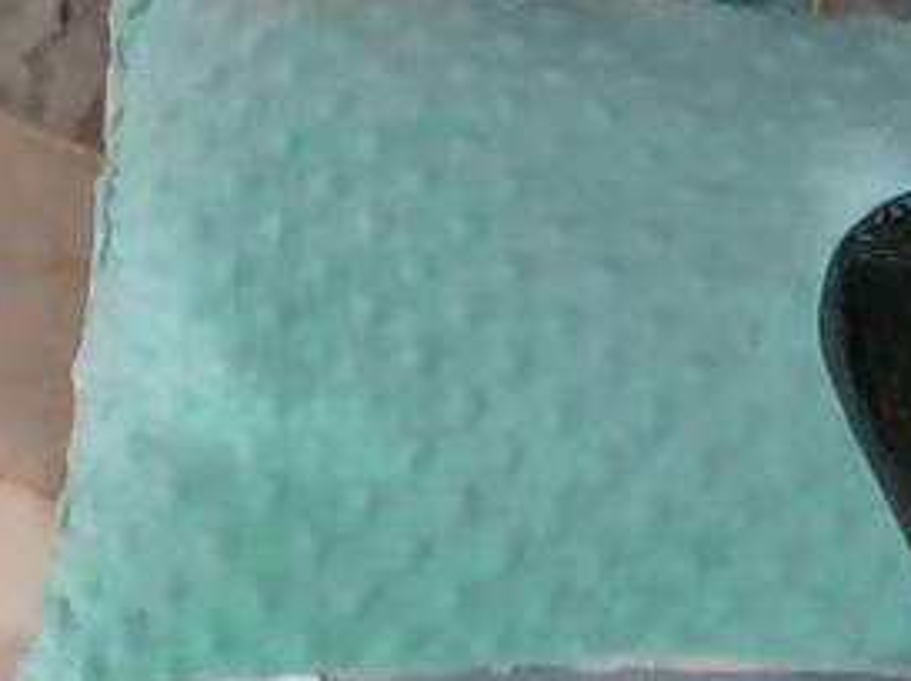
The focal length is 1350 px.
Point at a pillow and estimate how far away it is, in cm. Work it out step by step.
Position in the image: (679, 352)
Edges: (700, 1), (700, 662)
Apparent size = 662 - 1 = 661 px
Actual size ~ 21.6 cm
Depth = focal length * actual size / apparent size = 1350 * 21.6 / 661 = 44.1 cm
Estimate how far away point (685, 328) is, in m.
0.405
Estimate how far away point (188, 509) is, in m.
0.401
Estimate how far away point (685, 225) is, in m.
0.418
